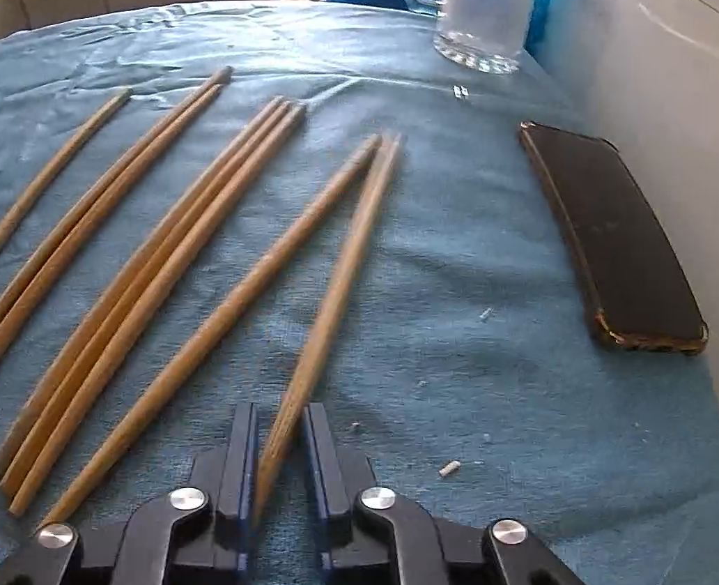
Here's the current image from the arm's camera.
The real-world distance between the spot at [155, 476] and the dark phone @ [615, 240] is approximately 23.0 cm.
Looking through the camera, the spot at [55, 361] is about 12.1 cm away.
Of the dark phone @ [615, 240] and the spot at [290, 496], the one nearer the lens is the spot at [290, 496].
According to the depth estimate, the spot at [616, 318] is 16.6 cm from the camera.
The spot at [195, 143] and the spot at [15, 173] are 11.4 cm apart.
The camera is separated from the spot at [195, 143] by 20.8 cm.
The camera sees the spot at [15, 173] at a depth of 18.3 cm.
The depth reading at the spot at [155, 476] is 11.0 cm.
